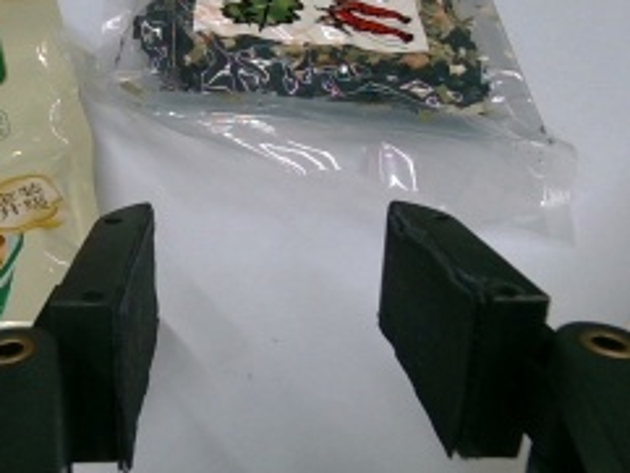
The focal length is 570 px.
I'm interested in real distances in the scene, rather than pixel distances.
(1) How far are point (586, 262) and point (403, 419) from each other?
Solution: Roughly 8.9 cm.
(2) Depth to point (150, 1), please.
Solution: Roughly 23.2 cm.
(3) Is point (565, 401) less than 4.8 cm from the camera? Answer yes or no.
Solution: No.
